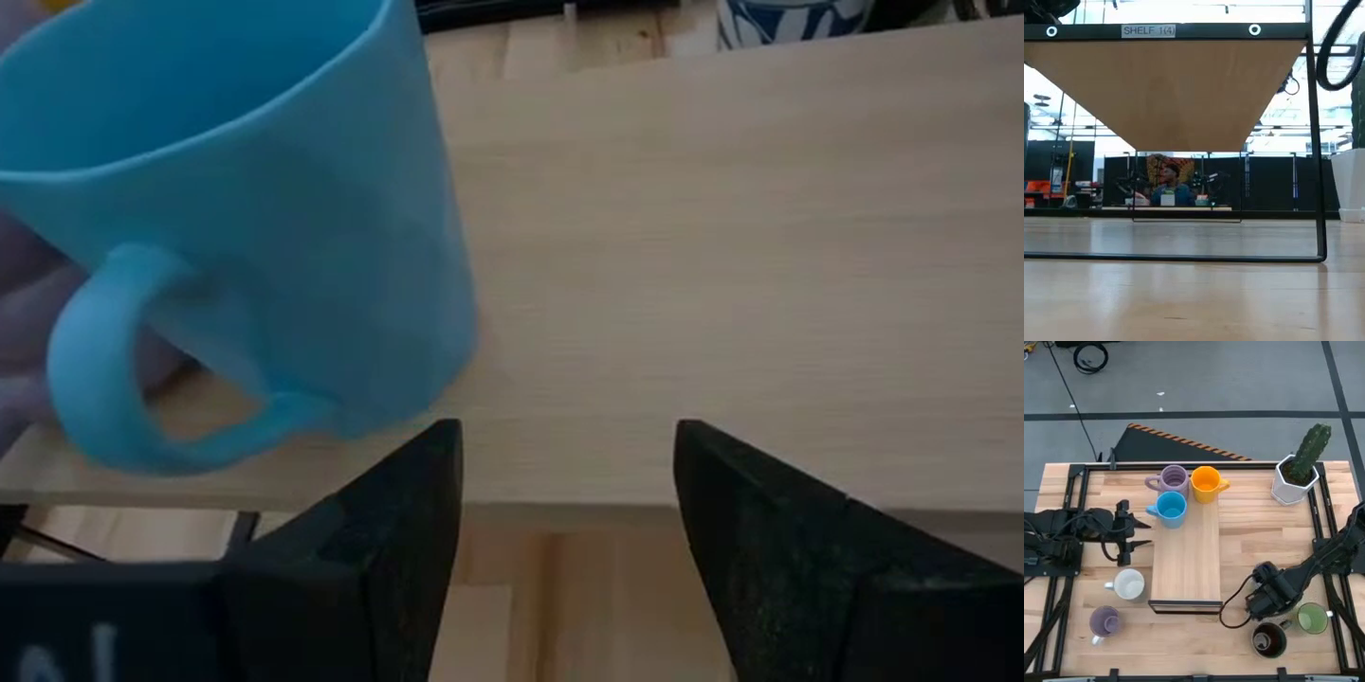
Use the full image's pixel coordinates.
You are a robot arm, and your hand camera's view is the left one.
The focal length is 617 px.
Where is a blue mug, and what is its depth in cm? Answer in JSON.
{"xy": [238, 228], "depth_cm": 10.3}
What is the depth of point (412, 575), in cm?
7.3
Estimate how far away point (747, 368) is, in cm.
16.4
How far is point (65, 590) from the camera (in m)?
0.03
